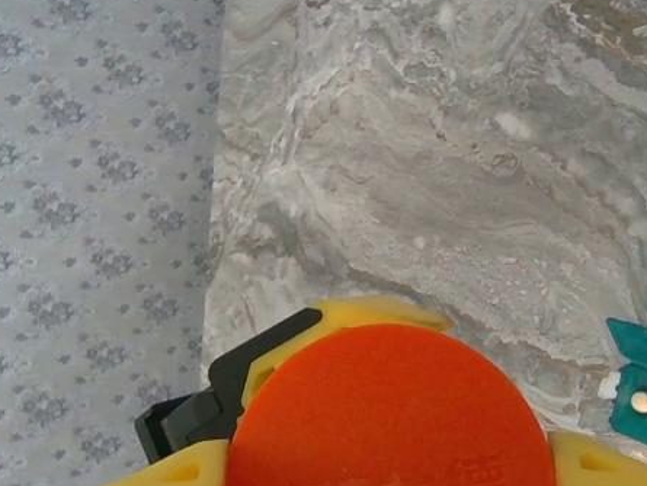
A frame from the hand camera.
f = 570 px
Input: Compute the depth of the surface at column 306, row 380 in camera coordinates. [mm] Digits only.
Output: 84
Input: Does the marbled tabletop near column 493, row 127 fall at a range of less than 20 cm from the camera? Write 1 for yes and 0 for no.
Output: 0
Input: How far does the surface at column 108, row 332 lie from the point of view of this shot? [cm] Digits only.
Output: 72.5
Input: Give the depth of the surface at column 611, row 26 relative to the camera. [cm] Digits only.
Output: 32.1
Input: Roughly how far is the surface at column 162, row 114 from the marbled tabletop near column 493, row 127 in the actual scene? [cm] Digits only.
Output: 48.7
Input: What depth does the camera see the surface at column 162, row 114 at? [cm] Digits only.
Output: 74.3
